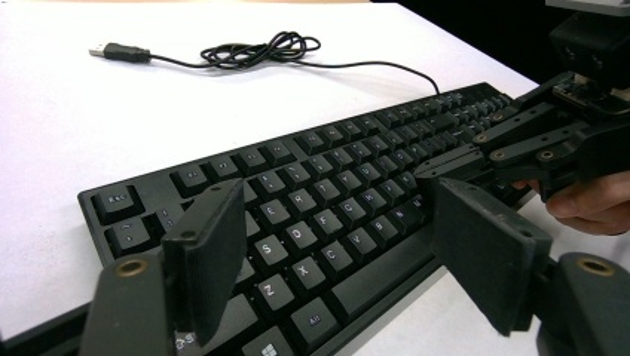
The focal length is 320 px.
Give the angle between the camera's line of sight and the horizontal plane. 44 degrees.
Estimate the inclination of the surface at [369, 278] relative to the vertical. 86 degrees.
